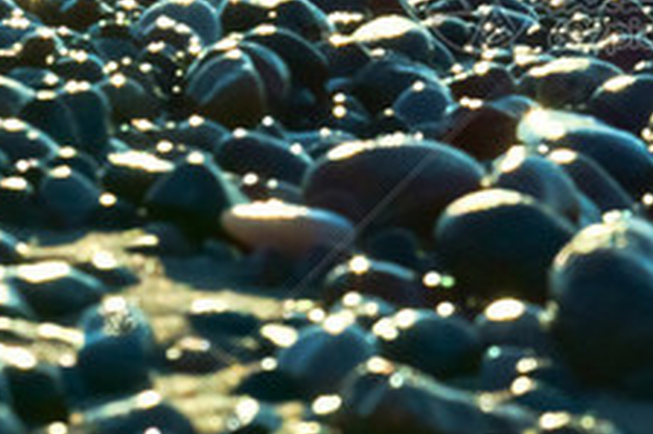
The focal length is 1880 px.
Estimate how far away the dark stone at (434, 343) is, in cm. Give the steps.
Opposite edges: (373, 328), (481, 353)
Physical size ~ 12.8 cm
Size in pixels = sqrt((481 - 373)**2 + (353 - 328)**2) = 111 px
Distance = focal length * physical size / size in pixels = 1880 * 12.8 / 111 = 216.8 cm
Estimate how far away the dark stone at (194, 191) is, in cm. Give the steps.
Opposite edges: (152, 183), (222, 233)
Physical size ~ 12.3 cm
Size in pixels = sqrt((222 - 152)**2 + (233 - 183)**2) = 86 px
Distance = focal length * physical size / size in pixels = 1880 * 12.3 / 86 = 268.9 cm
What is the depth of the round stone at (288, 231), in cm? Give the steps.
Opposite edges: (220, 220), (357, 236)
Physical size ~ 19.0 cm
Size in pixels = sqrt((357 - 220)**2 + (236 - 220)**2) = 138 px
Distance = focal length * physical size / size in pixels = 1880 * 19.0 / 138 = 258.8 cm
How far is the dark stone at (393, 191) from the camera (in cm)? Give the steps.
Opposite edges: (305, 181), (480, 188)
Physical size ~ 25.4 cm
Size in pixels = sqrt((480 - 305)**2 + (188 - 181)**2) = 175 px
Distance = focal length * physical size / size in pixels = 1880 * 25.4 / 175 = 272.9 cm
